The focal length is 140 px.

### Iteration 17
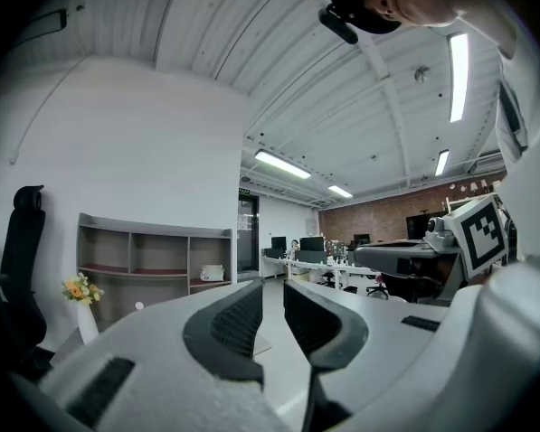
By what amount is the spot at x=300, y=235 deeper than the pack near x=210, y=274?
4.30 meters.

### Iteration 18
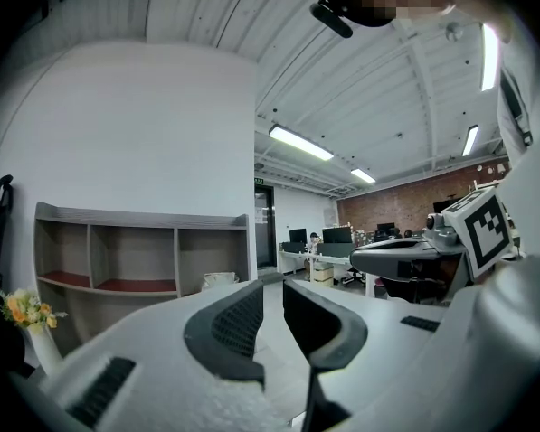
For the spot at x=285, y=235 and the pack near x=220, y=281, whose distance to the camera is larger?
The spot at x=285, y=235.
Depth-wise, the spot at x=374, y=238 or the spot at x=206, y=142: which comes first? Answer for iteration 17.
The spot at x=206, y=142.
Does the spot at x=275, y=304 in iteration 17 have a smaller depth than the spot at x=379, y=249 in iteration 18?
No.
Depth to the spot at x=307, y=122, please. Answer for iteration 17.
1.74 meters.
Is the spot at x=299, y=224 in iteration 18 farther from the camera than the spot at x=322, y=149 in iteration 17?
Yes.
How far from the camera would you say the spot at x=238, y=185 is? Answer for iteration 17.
1.06 meters.
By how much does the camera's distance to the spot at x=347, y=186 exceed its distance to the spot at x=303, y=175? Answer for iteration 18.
1.01 meters.
